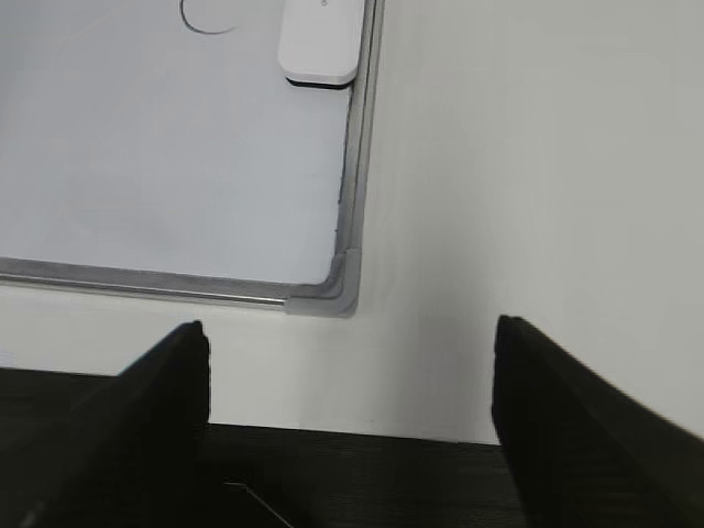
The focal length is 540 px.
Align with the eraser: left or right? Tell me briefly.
Horizontally, the eraser is offset from the gripper to the left.
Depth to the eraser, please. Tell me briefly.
The eraser sits 42.0 cm from the camera.
